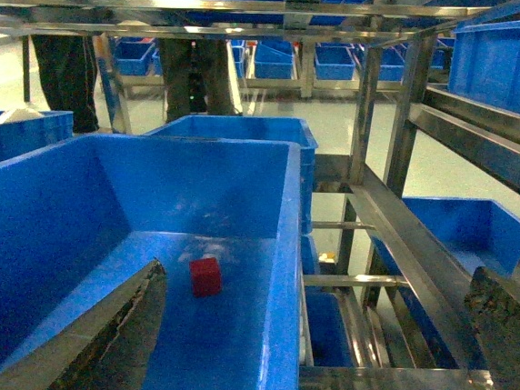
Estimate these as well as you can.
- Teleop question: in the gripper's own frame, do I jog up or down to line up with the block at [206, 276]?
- For pointing at the block at [206, 276], the required vertical shift in gripper coordinates is down.
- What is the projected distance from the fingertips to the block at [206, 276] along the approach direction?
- 27.5 centimeters along the approach axis.
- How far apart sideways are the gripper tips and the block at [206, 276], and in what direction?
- 11.4 centimeters to the left to line up with the block at [206, 276].
